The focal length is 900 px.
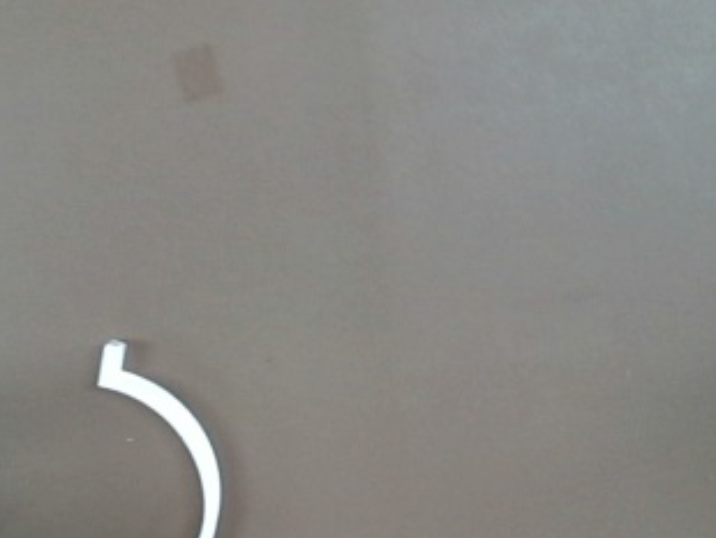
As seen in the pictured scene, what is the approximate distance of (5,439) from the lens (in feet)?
1.748

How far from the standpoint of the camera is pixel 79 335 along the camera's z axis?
1.748 ft

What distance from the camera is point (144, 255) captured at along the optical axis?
1.748 feet

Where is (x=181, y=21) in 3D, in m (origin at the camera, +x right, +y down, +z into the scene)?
(-0.104, -0.144, 0.525)

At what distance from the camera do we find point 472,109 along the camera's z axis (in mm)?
544

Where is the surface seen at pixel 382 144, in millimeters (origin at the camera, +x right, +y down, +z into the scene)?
(13, -73, 540)

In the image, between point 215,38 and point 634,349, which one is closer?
point 215,38

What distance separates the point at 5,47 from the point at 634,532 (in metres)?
0.485

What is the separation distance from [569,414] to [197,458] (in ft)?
0.754

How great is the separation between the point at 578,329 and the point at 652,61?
0.531 ft

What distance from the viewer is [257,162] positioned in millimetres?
535

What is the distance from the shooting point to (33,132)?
0.522 metres

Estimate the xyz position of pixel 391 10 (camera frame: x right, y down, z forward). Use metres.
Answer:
(0.018, -0.149, 0.536)

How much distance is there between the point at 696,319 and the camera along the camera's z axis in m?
0.564

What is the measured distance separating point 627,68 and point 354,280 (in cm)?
20.1

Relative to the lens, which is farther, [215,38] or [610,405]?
[610,405]

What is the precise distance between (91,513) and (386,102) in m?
0.311

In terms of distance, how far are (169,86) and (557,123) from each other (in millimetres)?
229

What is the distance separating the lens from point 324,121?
21.13 inches

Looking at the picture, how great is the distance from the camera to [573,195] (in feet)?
1.811
